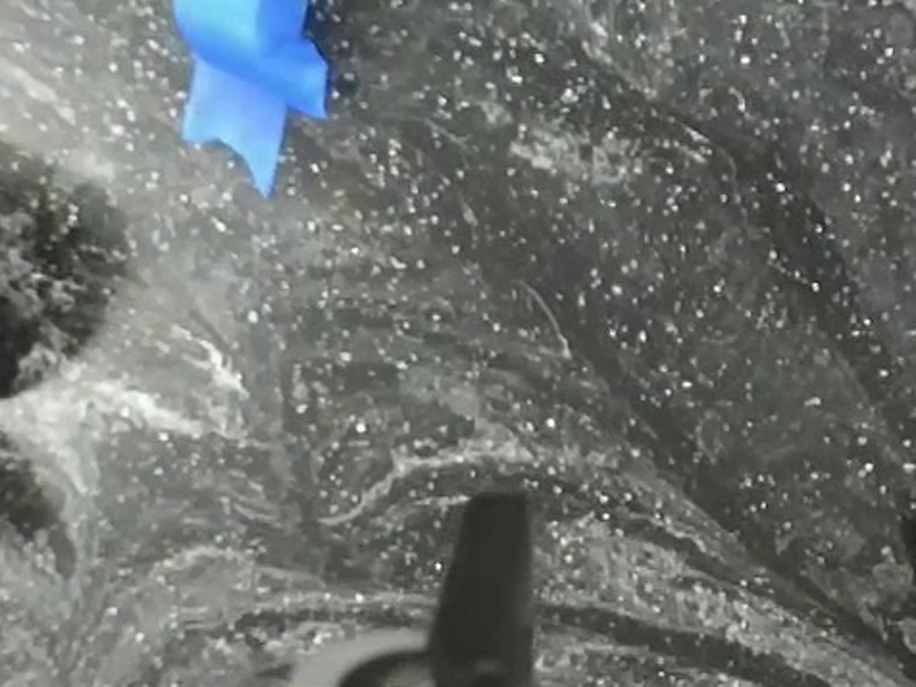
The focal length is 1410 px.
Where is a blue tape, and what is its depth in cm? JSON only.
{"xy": [260, 74], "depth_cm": 32.8}
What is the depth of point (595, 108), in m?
0.34
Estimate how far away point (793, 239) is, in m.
0.34
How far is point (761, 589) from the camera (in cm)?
36.2
